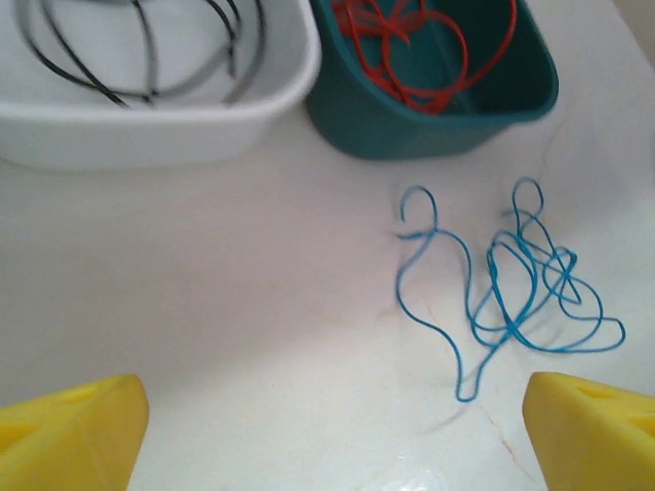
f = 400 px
In this photo, the way the white plastic tray @ (57, 125) must go, left or right, to reach the dark teal plastic tray @ (358, 118) is right.
Compared with the white plastic tray @ (57, 125), the dark teal plastic tray @ (358, 118) is, in distance from the camera, farther.
